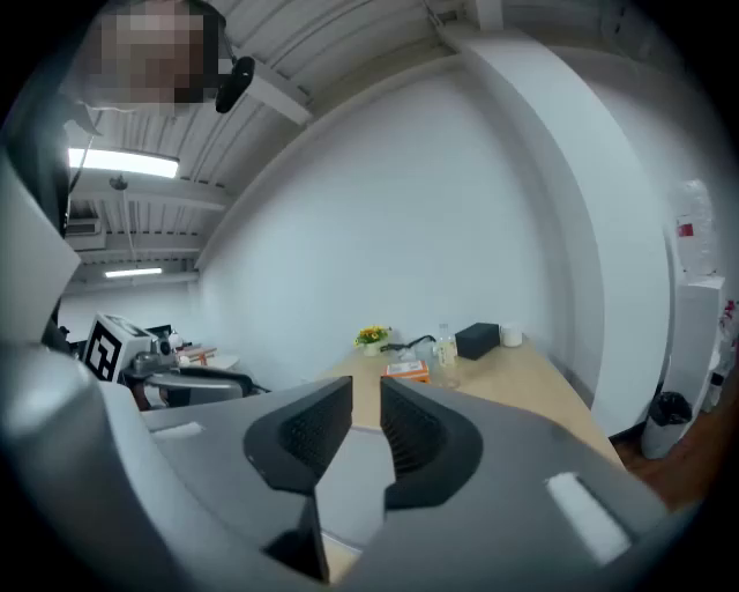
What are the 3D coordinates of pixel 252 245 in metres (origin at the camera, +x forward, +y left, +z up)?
(1.645, 1.269, 0.516)

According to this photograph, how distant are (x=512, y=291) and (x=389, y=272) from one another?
70.0 centimetres

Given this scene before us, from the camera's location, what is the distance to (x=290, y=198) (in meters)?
1.33

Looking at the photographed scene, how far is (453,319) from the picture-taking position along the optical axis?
92.0 cm

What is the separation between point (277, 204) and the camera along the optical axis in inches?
55.35

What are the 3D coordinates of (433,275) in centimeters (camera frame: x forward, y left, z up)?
(94.5, -36.1, 9.9)

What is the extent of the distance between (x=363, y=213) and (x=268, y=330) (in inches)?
59.36

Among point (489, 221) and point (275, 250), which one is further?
point (275, 250)

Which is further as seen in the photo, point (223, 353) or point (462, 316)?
point (223, 353)

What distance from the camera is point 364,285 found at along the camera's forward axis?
1140 millimetres

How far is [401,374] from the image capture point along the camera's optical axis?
0.57m

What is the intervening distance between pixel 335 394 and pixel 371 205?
114.7 cm

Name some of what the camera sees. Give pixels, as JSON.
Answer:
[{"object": "water dispenser", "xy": [695, 324]}]

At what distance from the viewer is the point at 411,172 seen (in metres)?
0.92

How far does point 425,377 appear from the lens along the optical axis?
55.9 centimetres

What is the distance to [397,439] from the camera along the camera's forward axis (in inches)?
3.28

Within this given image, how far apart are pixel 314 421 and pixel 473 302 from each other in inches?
38.96

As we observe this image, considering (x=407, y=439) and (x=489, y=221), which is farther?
(x=489, y=221)
